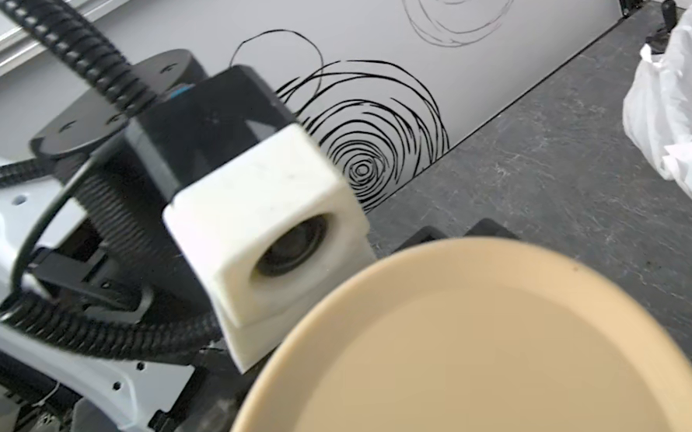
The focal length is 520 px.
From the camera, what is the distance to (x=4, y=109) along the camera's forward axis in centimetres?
67.2

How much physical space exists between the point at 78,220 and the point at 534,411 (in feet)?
0.835

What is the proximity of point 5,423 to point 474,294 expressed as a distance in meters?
0.947

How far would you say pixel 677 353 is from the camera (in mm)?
82

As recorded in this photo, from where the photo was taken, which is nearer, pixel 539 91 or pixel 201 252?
pixel 201 252

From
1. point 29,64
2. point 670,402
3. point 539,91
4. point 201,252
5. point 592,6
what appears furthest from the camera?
point 592,6

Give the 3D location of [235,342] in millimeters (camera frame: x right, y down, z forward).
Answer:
(-22, 25, 132)

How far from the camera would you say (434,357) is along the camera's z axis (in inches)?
3.70

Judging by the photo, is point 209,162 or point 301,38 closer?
point 209,162

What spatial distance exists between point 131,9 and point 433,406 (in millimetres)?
666

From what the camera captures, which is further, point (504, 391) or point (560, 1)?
point (560, 1)

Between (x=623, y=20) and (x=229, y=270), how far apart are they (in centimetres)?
85.4

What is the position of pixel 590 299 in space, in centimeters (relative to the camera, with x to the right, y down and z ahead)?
(4.4, 1.5, 9.0)

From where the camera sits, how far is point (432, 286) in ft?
0.325

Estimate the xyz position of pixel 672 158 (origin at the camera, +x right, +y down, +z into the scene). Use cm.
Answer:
(13.4, -2.1, 19.0)

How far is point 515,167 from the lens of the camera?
0.671 metres

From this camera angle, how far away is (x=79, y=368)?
0.463 metres

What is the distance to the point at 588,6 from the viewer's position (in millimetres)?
788

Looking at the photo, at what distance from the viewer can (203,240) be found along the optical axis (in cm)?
11.1

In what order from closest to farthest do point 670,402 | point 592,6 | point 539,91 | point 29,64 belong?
point 670,402, point 29,64, point 539,91, point 592,6

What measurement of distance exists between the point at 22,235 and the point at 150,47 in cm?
44.2

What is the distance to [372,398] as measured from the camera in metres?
0.093

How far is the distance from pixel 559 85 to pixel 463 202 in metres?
0.238
